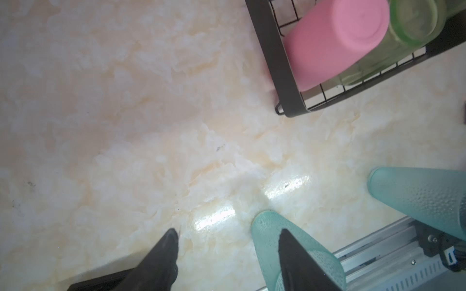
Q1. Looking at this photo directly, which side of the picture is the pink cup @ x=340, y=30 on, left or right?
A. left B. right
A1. B.

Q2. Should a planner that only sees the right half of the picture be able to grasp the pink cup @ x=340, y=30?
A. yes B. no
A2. A.

